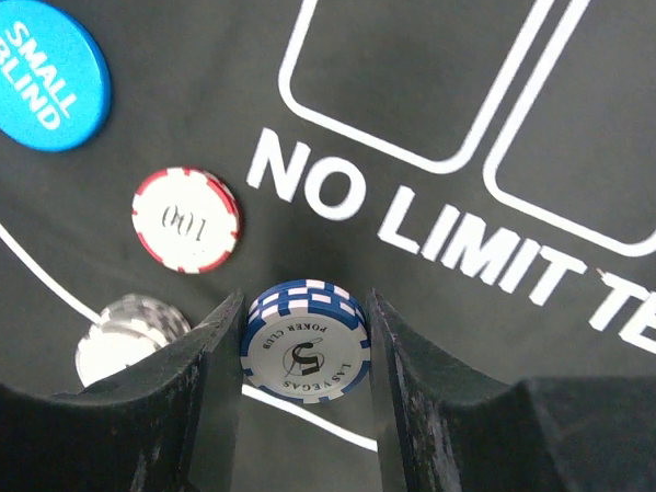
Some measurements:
In this photo, of the point at (399, 4) and the point at (381, 264), the more distant one is the point at (381, 264).
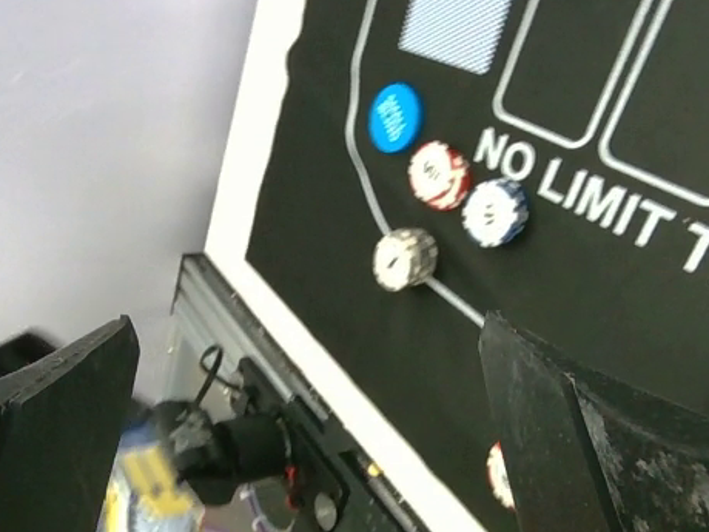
In this photo, of the point at (444, 114) and the point at (185, 14), the more distant one is the point at (185, 14).
